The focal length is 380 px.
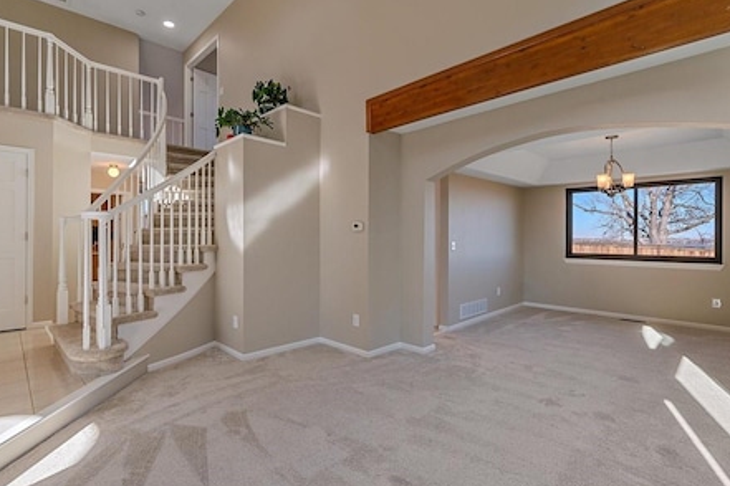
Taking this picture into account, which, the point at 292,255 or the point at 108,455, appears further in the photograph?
the point at 292,255

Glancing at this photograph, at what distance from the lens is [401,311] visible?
14.3 feet

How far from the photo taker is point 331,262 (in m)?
4.33

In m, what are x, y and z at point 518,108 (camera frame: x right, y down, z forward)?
(1.27, -1.14, 3.33)

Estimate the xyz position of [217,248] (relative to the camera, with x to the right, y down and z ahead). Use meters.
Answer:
(-1.63, 0.06, 4.02)

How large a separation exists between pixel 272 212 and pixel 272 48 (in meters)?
2.69

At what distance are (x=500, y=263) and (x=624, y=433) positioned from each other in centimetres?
425

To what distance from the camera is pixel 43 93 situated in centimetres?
499

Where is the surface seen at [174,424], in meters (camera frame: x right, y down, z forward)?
(-1.27, 1.20, 2.42)

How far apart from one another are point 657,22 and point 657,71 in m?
0.37

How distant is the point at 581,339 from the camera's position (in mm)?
4949

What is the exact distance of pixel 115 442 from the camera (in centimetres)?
217

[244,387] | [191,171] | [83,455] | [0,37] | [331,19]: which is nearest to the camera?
[83,455]

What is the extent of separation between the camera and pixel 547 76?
285cm

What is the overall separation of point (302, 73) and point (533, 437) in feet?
14.7

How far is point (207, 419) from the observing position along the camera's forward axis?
2.51 m

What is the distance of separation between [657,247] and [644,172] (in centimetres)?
120

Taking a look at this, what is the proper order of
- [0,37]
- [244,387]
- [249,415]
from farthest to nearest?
[0,37] > [244,387] > [249,415]

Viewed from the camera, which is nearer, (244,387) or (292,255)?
(244,387)

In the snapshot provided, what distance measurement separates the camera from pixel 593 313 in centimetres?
664

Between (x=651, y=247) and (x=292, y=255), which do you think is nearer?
(x=292, y=255)

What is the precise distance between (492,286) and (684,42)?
4.52 meters

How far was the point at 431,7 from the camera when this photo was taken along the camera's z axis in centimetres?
353
